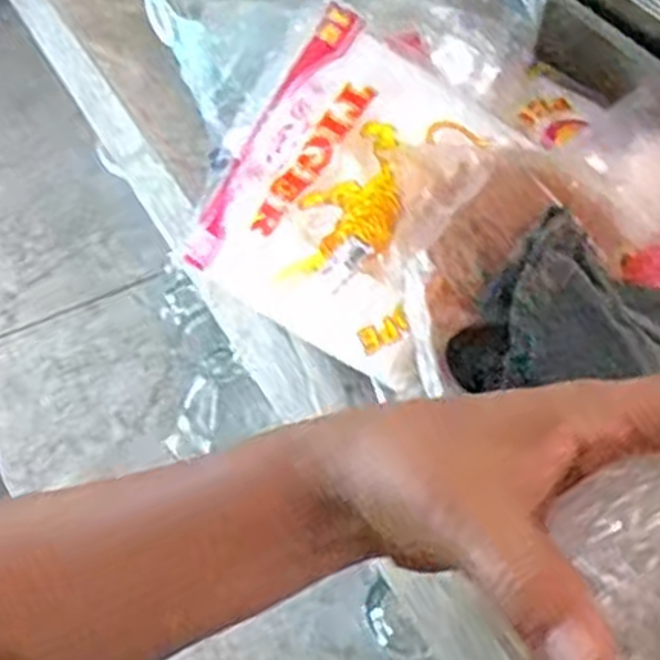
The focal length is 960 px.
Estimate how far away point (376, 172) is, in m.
0.46
